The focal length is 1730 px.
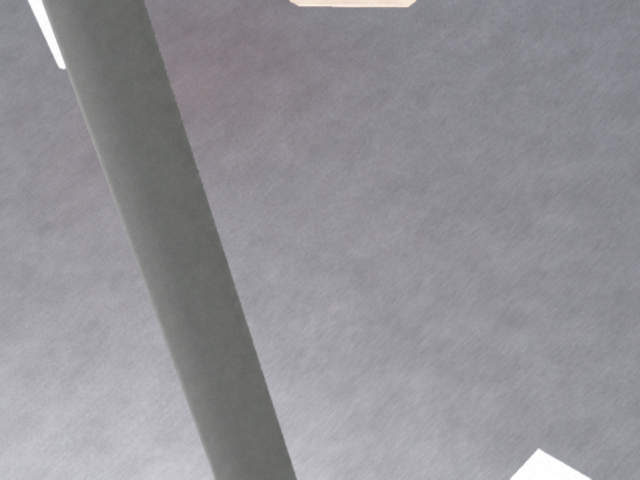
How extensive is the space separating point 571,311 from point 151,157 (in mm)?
1448

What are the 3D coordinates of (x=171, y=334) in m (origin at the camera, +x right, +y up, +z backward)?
(-0.078, -0.049, -0.908)

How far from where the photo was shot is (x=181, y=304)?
88.9 cm

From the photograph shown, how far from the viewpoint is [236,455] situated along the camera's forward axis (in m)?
0.96

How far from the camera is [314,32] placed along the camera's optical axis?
275.2cm

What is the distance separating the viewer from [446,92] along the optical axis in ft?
8.44

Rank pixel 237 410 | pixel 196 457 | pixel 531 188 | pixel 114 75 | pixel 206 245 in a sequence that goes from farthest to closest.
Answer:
pixel 531 188 > pixel 196 457 > pixel 237 410 > pixel 206 245 > pixel 114 75

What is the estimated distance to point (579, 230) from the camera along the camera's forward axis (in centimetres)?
231.2

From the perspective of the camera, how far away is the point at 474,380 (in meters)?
2.18

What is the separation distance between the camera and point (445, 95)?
8.427ft

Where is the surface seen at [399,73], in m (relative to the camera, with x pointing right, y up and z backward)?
(0.121, 0.252, -2.630)

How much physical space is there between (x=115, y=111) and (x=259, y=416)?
8.58 inches

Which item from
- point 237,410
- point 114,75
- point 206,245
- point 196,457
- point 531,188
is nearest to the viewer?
point 114,75

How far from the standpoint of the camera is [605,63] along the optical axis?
2.53 metres

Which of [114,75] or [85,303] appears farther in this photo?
[85,303]

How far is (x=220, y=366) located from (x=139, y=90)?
17.7 cm

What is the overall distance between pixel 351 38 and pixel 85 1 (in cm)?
196.0

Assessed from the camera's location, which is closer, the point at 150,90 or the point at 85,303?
the point at 150,90

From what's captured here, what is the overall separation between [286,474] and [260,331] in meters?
1.34

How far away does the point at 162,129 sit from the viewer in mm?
828

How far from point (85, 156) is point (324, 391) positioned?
0.67 meters

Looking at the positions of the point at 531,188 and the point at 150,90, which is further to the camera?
the point at 531,188

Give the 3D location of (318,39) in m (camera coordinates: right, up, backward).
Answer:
(-0.002, 0.316, -2.737)
